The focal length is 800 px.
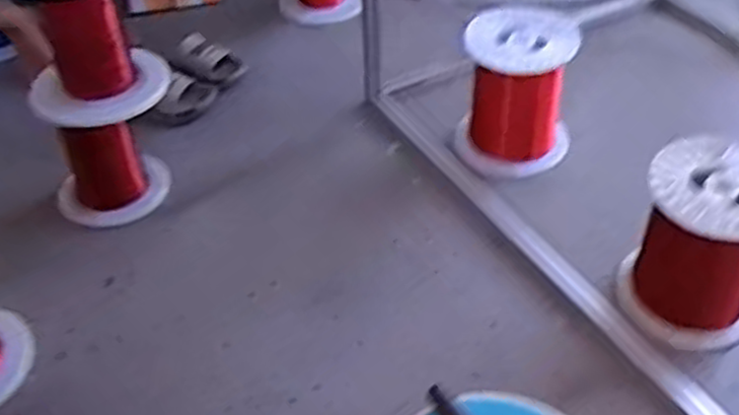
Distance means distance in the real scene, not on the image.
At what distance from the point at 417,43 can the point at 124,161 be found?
806 mm

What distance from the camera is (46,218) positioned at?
1.384m

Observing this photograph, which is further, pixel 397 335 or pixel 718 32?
pixel 718 32

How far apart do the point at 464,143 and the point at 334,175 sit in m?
0.249

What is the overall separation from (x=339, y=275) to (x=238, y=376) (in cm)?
23.1

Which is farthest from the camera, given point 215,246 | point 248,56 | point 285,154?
point 248,56

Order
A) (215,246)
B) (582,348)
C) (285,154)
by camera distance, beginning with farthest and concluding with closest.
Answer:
(285,154) > (215,246) > (582,348)

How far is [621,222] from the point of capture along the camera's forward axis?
5.155 ft

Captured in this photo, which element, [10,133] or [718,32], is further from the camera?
[718,32]

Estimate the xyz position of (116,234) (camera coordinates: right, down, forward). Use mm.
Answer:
(-433, 47, 1381)

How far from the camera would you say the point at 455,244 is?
1340 mm

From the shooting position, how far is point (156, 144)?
1564 millimetres

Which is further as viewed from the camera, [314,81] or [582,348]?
[314,81]

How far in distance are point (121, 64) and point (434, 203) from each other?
0.573m

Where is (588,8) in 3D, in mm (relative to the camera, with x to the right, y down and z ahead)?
(509, -462, 1838)

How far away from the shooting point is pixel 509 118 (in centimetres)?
141.5

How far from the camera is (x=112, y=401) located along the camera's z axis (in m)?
1.140

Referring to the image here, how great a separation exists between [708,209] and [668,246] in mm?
111

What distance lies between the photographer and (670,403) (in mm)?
1085

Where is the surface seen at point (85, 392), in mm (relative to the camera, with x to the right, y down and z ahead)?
(-402, 261, 1150)

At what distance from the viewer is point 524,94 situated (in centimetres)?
138.4

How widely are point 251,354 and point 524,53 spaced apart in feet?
2.178

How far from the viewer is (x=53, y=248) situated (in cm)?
135.6
